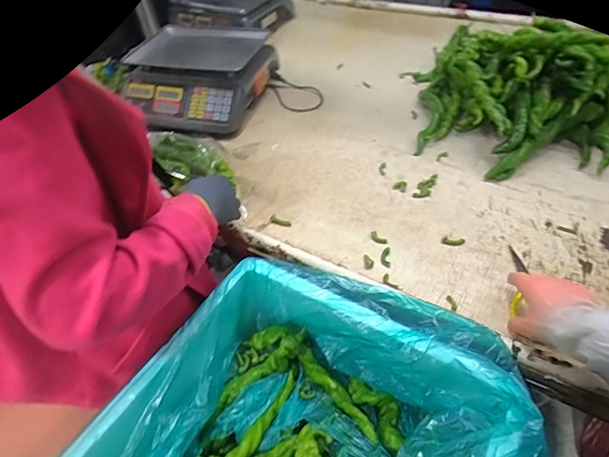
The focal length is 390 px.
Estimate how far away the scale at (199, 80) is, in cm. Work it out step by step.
Opposite edges: (121, 62), (278, 62)
Real size ≈ 42.3 cm
Apparent size = 278 - 121 = 157 px
Depth = focal length · real size / apparent size = 390 · 42.3 / 157 = 105.1 cm
